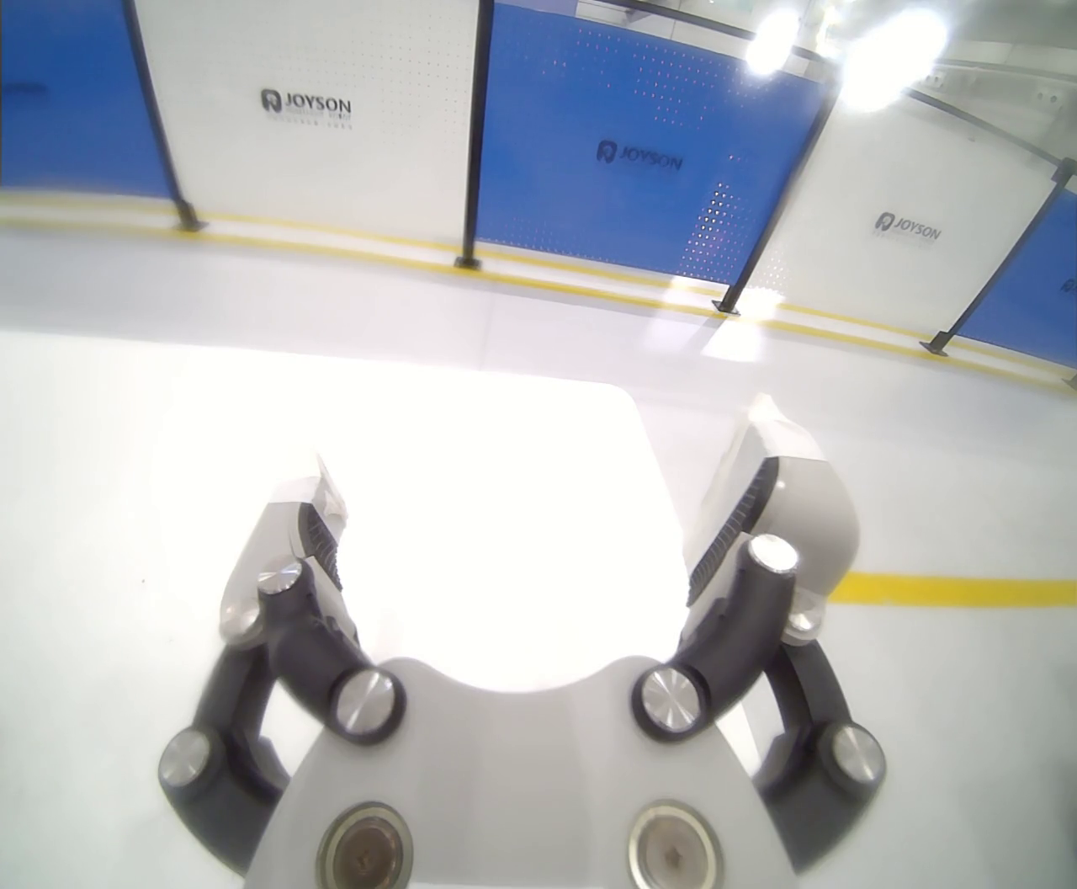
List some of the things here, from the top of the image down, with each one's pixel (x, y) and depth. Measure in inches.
black metal post: [483, 31], 59.9 in
white partition panel: [352, 114], 69.1 in
blue partition panel: [612, 144], 69.9 in
white partition panel: [899, 215], 77.1 in
black metal post: [188, 220], 82.2 in
black metal post: [728, 302], 88.7 in

